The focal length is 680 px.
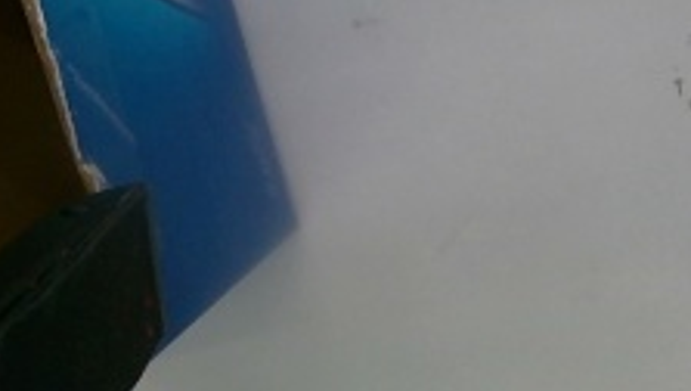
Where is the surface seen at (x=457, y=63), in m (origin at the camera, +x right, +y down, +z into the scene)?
(0.050, -0.058, 0.294)

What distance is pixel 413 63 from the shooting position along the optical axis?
0.972 feet

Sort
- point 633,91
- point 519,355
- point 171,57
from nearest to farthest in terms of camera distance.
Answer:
point 171,57 < point 633,91 < point 519,355

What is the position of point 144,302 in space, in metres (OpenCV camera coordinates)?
(-0.026, 0.014, 0.092)

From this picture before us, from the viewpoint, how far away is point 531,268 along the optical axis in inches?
11.98

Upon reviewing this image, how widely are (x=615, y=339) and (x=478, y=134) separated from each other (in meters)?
0.114

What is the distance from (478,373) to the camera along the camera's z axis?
12.42 inches

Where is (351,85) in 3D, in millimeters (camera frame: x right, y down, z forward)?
(3, -49, 301)

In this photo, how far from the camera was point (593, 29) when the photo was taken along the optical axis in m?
0.284

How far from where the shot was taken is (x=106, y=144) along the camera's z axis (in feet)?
0.524

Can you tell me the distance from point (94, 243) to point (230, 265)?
5.54 inches

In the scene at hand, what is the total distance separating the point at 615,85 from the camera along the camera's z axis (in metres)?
0.287

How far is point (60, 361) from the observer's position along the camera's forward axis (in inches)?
2.78

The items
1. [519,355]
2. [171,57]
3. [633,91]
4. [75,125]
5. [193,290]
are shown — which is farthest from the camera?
[519,355]

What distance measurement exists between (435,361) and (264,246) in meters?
0.110

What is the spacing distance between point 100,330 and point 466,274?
245 mm

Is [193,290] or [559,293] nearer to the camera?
[193,290]

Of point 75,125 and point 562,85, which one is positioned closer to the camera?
point 75,125

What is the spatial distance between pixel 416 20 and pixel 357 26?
0.026 metres

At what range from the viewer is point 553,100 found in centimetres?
29.1

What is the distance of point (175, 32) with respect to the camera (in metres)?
0.220

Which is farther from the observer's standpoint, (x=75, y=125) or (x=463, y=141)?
(x=463, y=141)

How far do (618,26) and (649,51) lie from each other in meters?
0.018
